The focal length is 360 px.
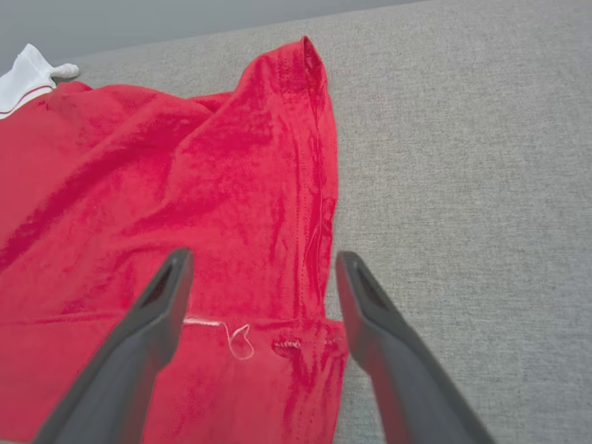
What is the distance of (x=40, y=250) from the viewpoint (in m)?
0.220

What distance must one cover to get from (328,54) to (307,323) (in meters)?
0.217

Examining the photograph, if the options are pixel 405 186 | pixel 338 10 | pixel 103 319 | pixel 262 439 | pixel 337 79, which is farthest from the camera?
pixel 338 10

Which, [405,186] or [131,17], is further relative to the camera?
[131,17]

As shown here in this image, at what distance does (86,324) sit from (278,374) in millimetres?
110

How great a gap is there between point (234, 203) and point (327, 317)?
86 millimetres

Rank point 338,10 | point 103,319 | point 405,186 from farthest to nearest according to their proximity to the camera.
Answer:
point 338,10 > point 405,186 > point 103,319

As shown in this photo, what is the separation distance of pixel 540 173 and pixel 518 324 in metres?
0.088

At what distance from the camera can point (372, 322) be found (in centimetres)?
8.2

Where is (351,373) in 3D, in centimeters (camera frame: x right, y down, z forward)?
(2.6, 7.0, 17.1)

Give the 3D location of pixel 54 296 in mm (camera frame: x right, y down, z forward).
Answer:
(-145, 45, 199)

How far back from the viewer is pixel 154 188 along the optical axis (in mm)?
226

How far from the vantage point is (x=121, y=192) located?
0.743ft

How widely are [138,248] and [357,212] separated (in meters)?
0.125

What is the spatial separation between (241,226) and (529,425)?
0.527 ft

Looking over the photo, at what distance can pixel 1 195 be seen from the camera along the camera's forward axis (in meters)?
0.248

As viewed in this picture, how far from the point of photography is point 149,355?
7.1 cm

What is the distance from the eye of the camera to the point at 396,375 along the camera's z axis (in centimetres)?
7.1

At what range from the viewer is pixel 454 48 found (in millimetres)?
277

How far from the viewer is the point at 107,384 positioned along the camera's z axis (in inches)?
2.38

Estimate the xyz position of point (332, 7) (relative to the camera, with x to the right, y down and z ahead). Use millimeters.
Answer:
(50, -294, 504)

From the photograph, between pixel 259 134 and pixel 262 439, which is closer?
pixel 262 439

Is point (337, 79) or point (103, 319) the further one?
point (337, 79)
